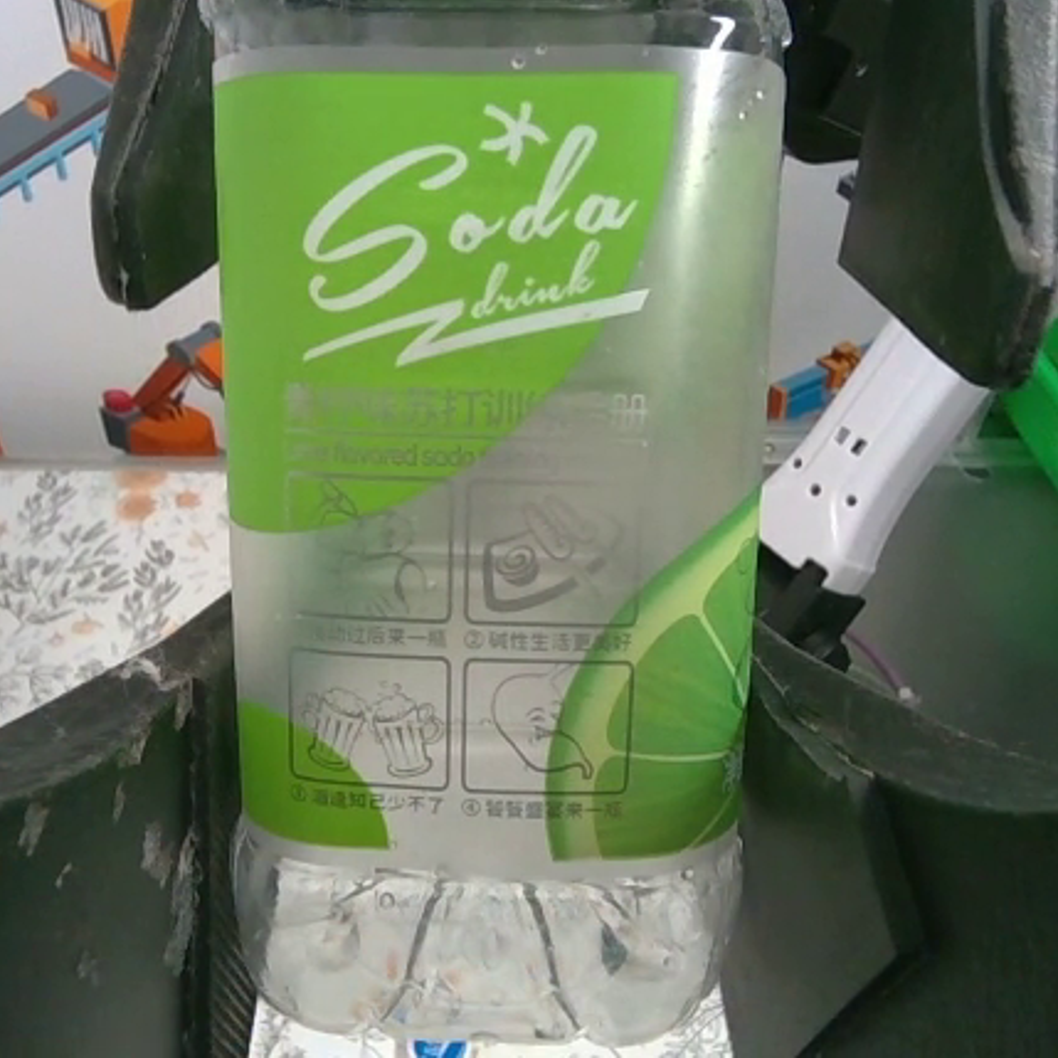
**Let's figure out how wide the green label at <432, 233> is. Tell me briefly.**
Best guess: 3.8 cm.

